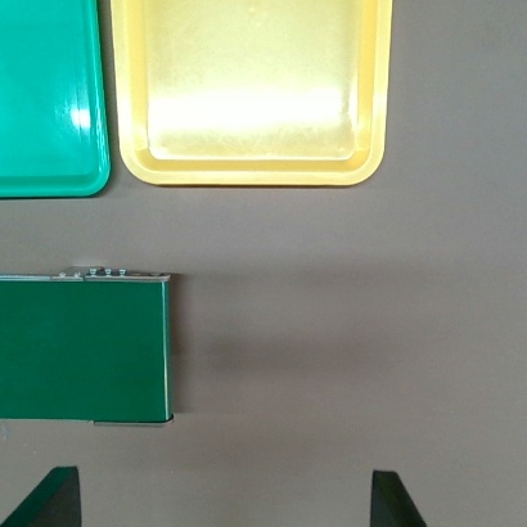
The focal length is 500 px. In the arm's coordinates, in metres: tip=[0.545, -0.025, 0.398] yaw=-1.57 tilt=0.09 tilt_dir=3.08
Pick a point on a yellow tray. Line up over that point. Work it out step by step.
Yellow tray: at (255, 88)
Where the gripper would land: (251, 282)
Gap right in the image ≈ 0.007 m
Gap up in the image ≈ 0.203 m
Image right, in the arm's axes = (cos(yaw), sin(yaw)) = (cos(-1.57), sin(-1.57)) = (0.001, -1.000)
Image up, in the arm's axes = (-sin(yaw), cos(yaw)) = (1.000, 0.001)
Move = gap right × image right + gap up × image up = 0.007 × (0.001, -1.000) + 0.203 × (1.000, 0.001) = (0.203, -0.007) m
Target = tip + move = (0.545, -0.025) + (0.203, -0.007) = (0.748, -0.032) m
Distance to move = √(0.203² + (-0.007)²) = 0.203 m
Lined up before the move (within 0.02 m)? 0.203 ≥ 0.02, so no
